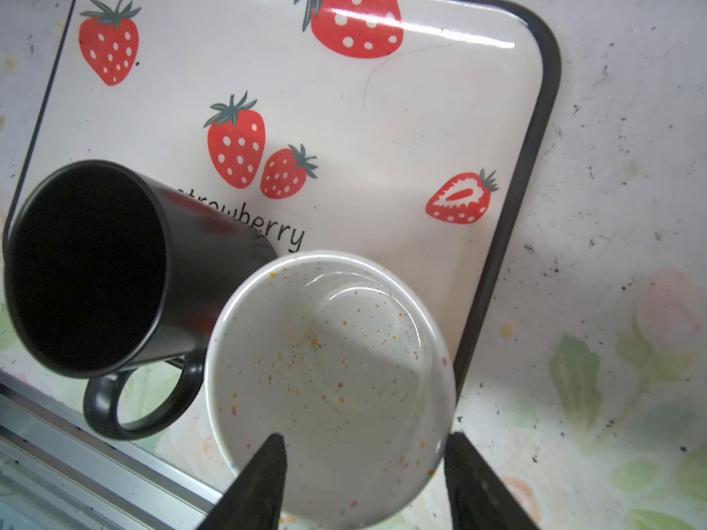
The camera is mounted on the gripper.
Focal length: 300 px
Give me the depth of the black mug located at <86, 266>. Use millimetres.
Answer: 155
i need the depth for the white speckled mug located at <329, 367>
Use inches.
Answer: 7.5
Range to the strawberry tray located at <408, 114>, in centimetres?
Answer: 19.9
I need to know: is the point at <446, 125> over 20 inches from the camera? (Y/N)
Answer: N
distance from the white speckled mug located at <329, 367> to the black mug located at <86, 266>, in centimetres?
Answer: 13.8
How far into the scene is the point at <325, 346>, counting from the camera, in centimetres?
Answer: 19.1
